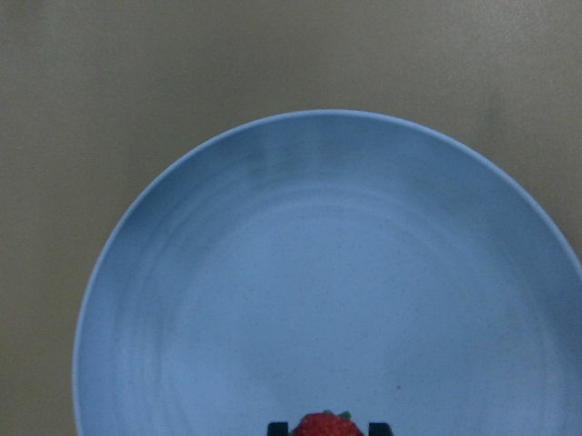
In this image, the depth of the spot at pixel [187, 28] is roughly 24 cm.
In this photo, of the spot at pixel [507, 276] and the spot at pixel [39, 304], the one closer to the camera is the spot at pixel [507, 276].
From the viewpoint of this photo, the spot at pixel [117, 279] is 20 cm away.
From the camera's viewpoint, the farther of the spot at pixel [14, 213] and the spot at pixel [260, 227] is the spot at pixel [14, 213].
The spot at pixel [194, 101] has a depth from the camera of 23 cm.
